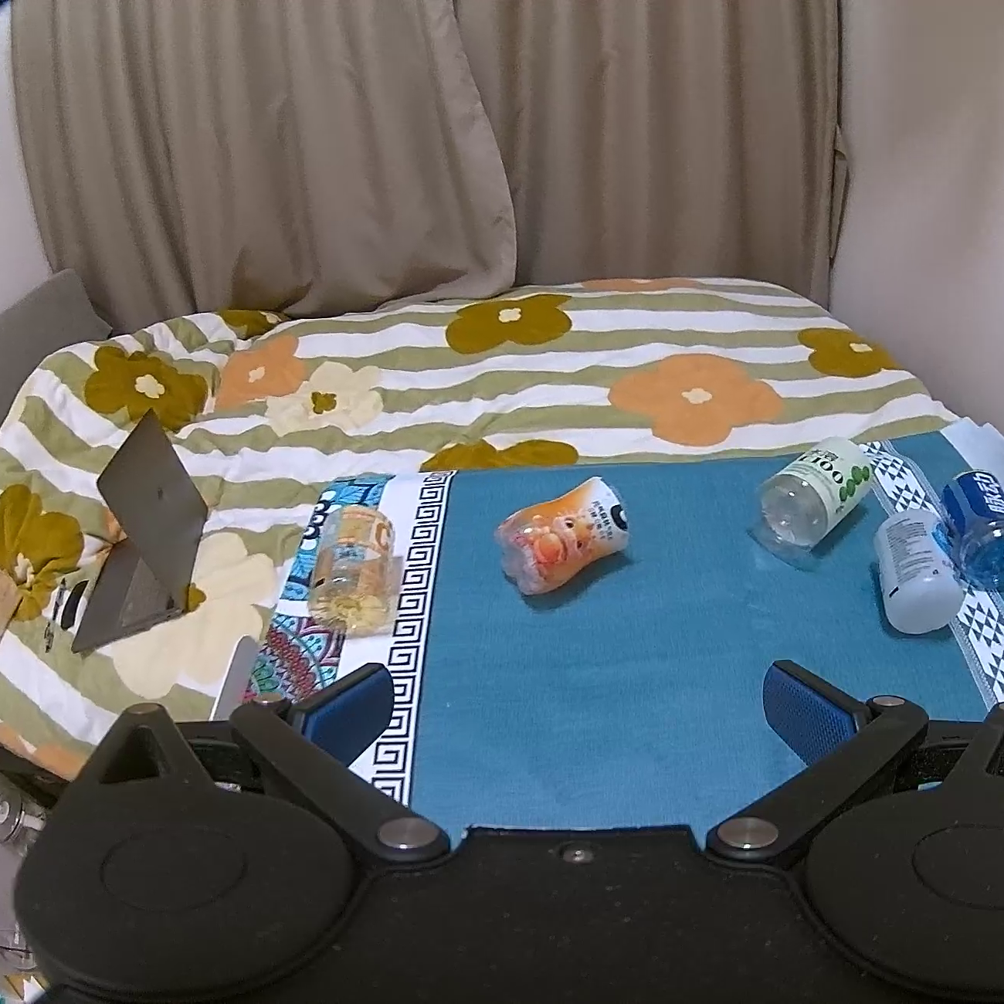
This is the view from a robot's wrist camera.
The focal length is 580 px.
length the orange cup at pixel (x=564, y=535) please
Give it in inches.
3.7in

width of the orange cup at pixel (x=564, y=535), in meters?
0.055m

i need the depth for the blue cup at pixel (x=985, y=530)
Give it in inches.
14.4in

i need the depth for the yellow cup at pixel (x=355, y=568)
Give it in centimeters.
36.3cm

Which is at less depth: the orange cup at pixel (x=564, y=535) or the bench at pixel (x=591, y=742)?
The bench

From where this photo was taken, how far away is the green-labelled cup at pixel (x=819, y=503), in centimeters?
39.7cm

